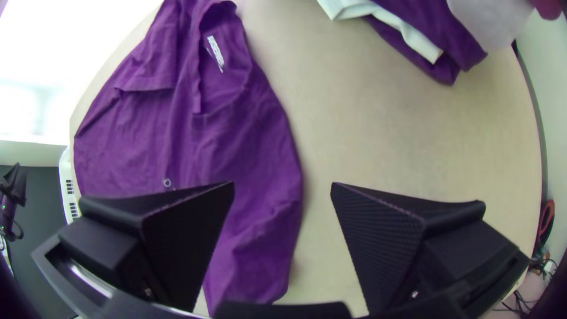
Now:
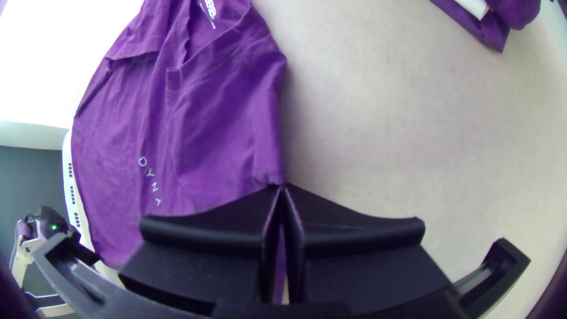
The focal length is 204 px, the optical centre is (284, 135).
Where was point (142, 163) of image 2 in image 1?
[166, 184]
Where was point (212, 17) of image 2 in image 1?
[220, 64]
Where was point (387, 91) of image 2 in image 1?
[357, 126]
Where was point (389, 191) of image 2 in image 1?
hidden
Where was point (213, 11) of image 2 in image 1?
[221, 59]
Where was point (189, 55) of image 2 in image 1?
[204, 96]
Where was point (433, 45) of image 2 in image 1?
[394, 85]
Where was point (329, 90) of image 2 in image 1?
[316, 127]
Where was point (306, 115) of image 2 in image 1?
[301, 146]
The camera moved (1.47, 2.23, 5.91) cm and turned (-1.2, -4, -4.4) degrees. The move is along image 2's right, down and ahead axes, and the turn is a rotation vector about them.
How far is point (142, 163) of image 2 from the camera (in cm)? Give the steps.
Match in image 1: (166, 184)
Lens distortion: too large to triangulate
Depth ~ 18.0 cm
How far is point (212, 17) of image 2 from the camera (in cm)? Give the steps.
Match in image 1: (220, 64)
Lens distortion: too large to triangulate
Depth ~ 15.7 cm
